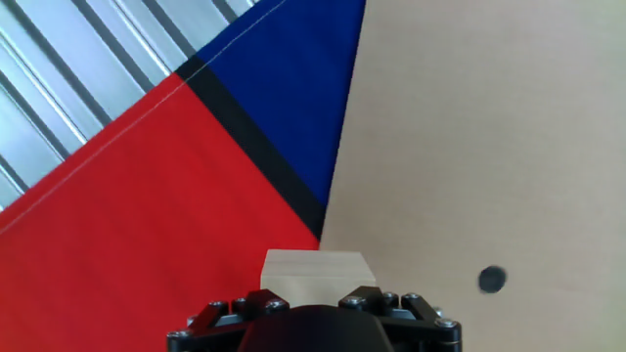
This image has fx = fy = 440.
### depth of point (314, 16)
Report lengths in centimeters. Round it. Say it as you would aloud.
Thirty-two centimetres

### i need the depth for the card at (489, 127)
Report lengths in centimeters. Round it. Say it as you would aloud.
Thirty-three centimetres

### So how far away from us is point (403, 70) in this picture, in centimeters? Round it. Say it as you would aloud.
Thirty-two centimetres

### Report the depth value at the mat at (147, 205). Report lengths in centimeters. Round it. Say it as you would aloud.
Thirty-two centimetres

